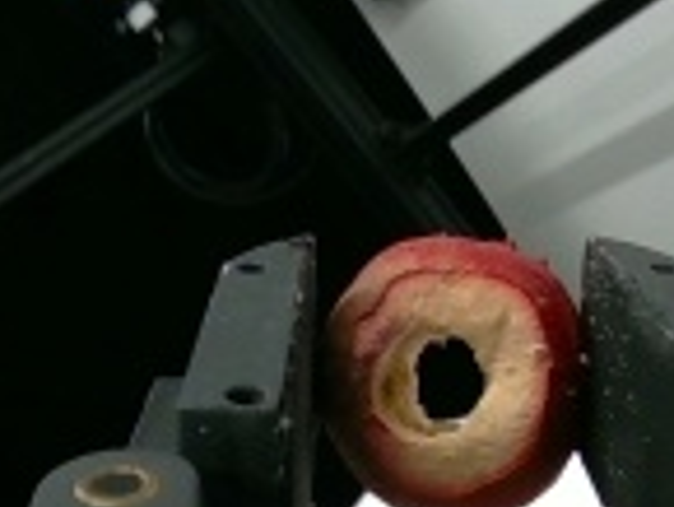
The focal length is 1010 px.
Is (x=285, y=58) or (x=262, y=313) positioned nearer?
(x=262, y=313)

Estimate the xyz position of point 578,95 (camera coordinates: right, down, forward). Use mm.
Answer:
(420, -273, 1742)

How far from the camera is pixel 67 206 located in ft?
4.892

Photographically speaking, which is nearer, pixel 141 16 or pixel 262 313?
pixel 262 313

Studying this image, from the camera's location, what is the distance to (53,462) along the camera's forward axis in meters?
1.401

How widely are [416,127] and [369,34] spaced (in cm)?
27.6

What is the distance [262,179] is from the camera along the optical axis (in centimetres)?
166.8

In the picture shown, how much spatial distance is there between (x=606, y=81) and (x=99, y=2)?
0.838 meters

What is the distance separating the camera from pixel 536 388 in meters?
0.104

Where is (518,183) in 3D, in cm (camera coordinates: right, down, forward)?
(34.9, -13.3, 192.8)

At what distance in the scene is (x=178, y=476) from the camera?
71mm

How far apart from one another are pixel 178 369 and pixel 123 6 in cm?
58.9

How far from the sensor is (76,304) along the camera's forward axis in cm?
147.2

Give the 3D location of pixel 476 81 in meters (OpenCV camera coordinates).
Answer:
(0.254, -0.309, 1.822)

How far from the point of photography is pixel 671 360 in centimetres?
8.2

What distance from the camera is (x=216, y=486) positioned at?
7.6cm

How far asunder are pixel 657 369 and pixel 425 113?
70.83 inches

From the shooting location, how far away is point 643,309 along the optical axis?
89 millimetres

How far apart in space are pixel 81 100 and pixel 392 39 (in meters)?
0.623

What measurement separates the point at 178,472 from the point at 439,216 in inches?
63.61
